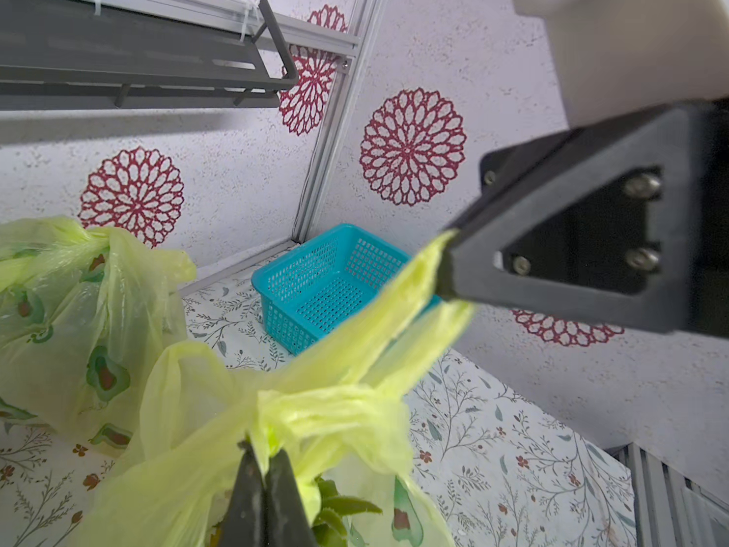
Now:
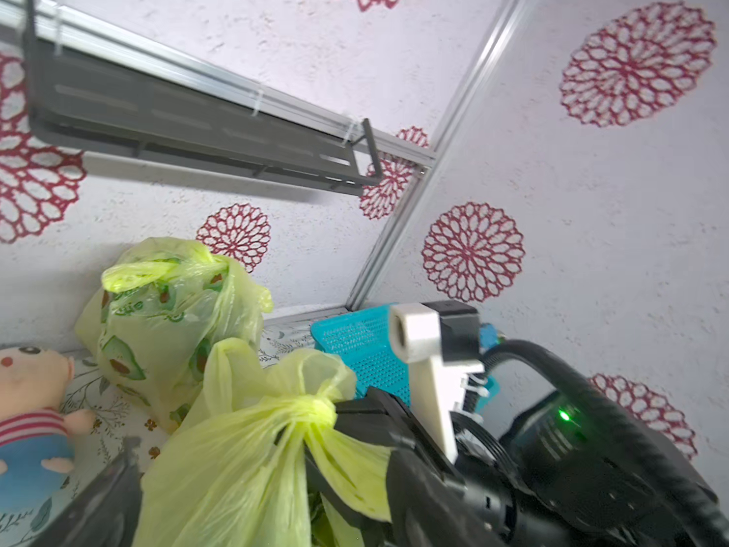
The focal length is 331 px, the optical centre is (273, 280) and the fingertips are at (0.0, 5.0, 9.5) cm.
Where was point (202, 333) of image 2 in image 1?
[91, 342]
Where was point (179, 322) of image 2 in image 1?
[48, 341]
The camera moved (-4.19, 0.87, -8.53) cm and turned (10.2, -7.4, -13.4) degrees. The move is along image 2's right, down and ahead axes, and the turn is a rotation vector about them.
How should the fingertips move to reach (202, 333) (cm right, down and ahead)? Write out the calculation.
In image 1: (91, 342)
Lens distortion: small
Corrected for the turn = (91, 342) rotated by (-10.2, 7.4, 13.4) degrees = (122, 360)
Disparity in x = 122 - 202 = -80 px
Pixels from centre = 122 - 273 = -151 px
Depth = (focal length * move right - pixels from centre * move ahead) / disparity = (331 * (-4.19) - (-151) * (-8.53)) / (-80) = (-1386.89 - 1288.03) / (-80) = -2674.92 / (-80) = 33.4 cm
Right of the camera: about -7.1 cm
Down from the camera: about 5.1 cm
From the fingertips = (right, down, depth) - fingertips = (-7.1, 5.1, 33.4) - (0.0, 5.0, 9.5) = (-7.1, 0.1, 23.9) cm
Would closing now pinch that exact spot? no
